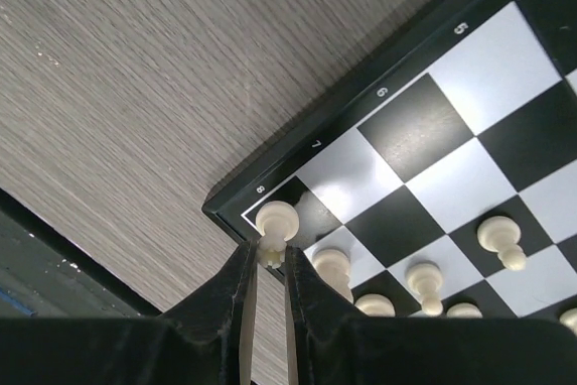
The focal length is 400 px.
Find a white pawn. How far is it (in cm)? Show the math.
Position in the image: (498, 233)
Edge pixels: (484, 222), (526, 258)
Apparent size = sqrt((526 - 484)**2 + (258 - 222)**2) = 55 px
Real size ~ 2.1 cm
Depth = focal length * real size / apparent size = 400 * 2.1 / 55 = 15.3 cm
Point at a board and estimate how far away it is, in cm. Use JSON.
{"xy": [464, 125], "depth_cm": 14.5}
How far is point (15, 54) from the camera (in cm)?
17.1
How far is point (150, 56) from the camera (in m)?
0.16
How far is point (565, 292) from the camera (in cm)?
17.7
